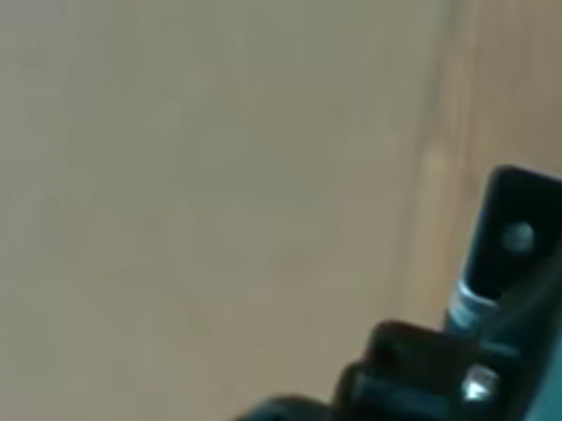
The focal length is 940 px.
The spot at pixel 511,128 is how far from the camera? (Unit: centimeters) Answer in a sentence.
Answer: The camera is separated from the spot at pixel 511,128 by 52.4 centimetres.
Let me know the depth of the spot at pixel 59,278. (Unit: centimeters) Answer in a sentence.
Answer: Looking through the camera, the spot at pixel 59,278 is about 55.9 centimetres away.
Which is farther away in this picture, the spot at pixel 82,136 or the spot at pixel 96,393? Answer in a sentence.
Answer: Looking at the spot at pixel 82,136 and the spot at pixel 96,393, the one further back is the spot at pixel 96,393.
